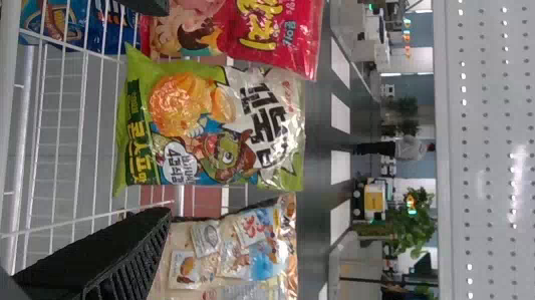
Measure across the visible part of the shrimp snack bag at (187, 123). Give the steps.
Physical size ≈ 21.8 cm
Endpoints: (116, 120), (303, 128)
Apparent size = √((303 - 116)² + (128 - 120)²) = 187 px
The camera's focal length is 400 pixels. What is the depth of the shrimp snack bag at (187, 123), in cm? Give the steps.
Depth = focal length · physical size / apparent size = 400 · 21.8 / 187 = 46.6 cm
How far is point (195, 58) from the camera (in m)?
0.47
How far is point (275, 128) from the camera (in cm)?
49.4
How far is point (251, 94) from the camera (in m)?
0.48
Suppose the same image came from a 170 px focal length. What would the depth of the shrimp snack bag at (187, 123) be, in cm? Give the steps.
Depth = focal length · physical size / apparent size = 170 · 21.8 / 187 = 19.8 cm
